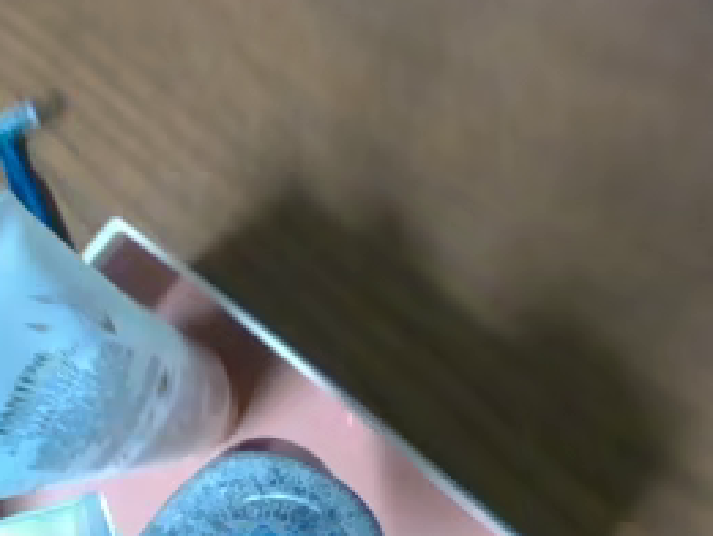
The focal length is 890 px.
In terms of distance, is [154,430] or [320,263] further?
[320,263]

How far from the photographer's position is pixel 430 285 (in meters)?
0.36

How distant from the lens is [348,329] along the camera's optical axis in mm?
358

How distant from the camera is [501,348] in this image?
35.3cm

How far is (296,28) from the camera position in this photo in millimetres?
381

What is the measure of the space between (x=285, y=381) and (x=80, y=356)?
16.4 centimetres

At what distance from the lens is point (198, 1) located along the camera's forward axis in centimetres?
38.6

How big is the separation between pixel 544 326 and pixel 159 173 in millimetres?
165

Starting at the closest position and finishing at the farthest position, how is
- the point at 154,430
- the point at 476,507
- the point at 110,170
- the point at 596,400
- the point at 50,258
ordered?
the point at 50,258 < the point at 154,430 < the point at 476,507 < the point at 596,400 < the point at 110,170

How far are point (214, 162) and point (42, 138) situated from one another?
0.08 metres

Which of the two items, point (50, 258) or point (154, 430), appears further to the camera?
point (154, 430)

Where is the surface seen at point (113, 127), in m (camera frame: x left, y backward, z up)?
(0.106, -0.379, 0.062)

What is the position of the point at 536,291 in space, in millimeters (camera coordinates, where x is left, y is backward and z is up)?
(-65, -356, -9)

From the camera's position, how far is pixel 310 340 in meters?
0.36

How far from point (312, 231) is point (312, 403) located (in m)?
0.07

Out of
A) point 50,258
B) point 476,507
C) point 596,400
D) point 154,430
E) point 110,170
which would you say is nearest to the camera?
point 50,258

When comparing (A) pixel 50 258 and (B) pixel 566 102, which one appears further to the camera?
(B) pixel 566 102

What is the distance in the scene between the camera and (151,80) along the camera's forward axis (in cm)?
38.1

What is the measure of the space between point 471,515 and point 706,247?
0.13 metres

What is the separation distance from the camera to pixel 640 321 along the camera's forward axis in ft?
1.16

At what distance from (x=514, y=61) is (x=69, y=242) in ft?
0.64

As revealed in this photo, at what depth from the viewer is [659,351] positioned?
350mm

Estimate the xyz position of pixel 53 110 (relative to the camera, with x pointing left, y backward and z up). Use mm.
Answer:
(135, -382, 71)
